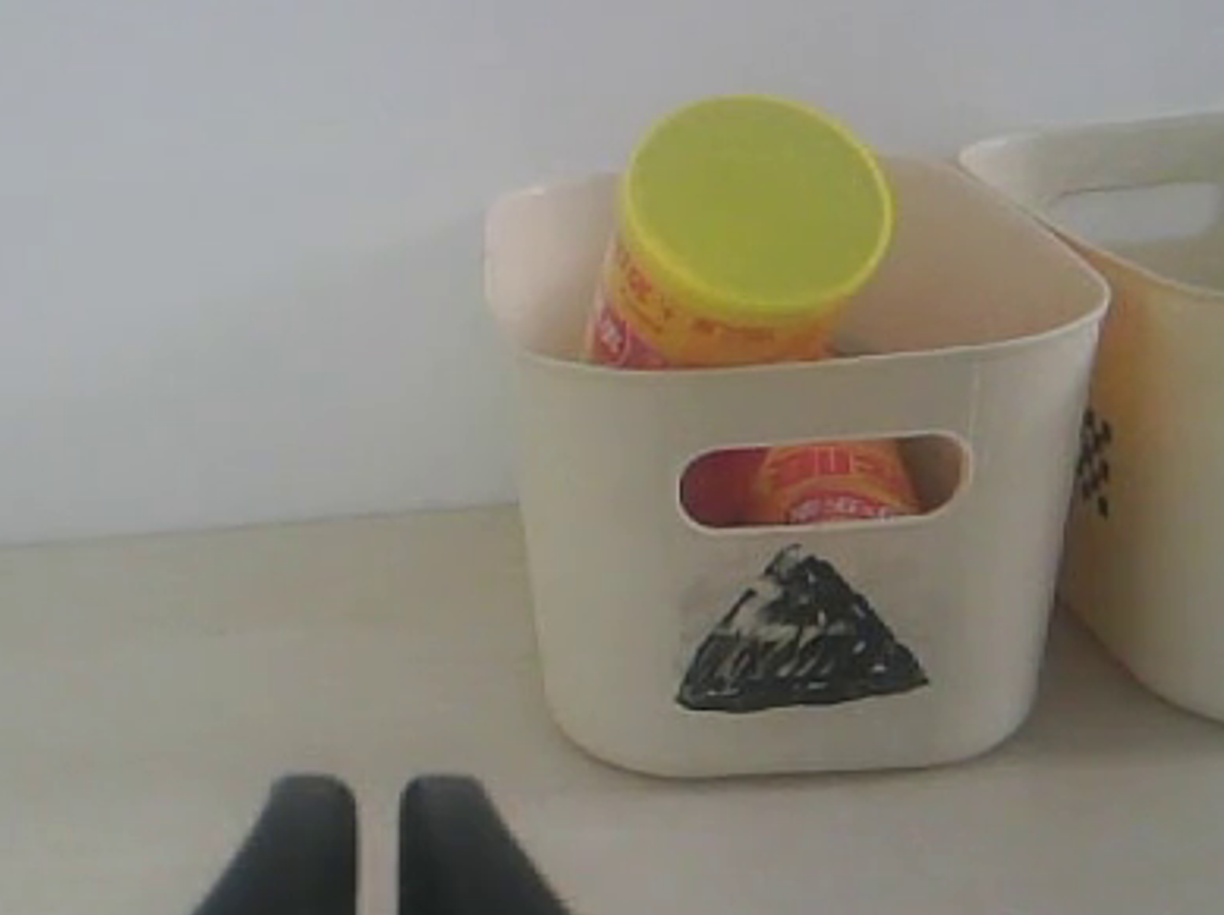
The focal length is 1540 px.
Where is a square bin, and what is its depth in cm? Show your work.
Position in the image: (822, 646)
Opposite edges: (520, 486), (1073, 451)
Size in pixels = sqrt((1073 - 520)^2 + (486 - 451)^2) = 554 px
Real size ≈ 15.3 cm
Depth = focal length * real size / size in pixels = 1540 * 15.3 / 554 = 42.5 cm
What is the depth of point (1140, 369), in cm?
45.3
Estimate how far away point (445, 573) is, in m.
0.629
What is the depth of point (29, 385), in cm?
66.1
